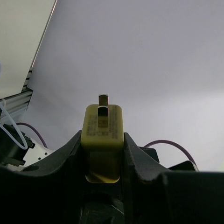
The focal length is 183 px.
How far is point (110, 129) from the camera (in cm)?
11.9
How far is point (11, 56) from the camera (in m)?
0.48
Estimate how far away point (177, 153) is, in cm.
75.9
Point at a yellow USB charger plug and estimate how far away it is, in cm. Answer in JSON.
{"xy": [103, 135], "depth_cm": 11.4}
